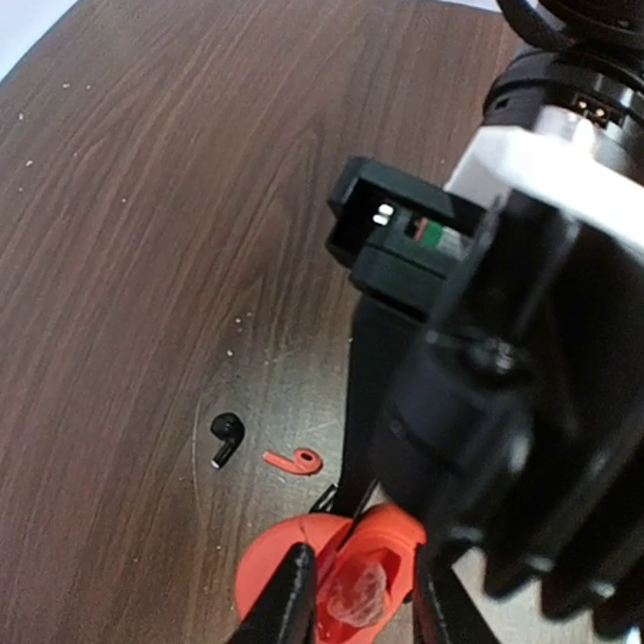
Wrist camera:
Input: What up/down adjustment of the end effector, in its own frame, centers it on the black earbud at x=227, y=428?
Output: 79 millimeters down
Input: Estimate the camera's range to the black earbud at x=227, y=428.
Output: ~260 millimeters
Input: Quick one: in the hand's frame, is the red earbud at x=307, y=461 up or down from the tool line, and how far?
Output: 94 millimeters down
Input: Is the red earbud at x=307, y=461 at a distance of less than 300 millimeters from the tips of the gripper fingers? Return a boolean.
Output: True
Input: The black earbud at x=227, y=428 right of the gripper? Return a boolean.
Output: False
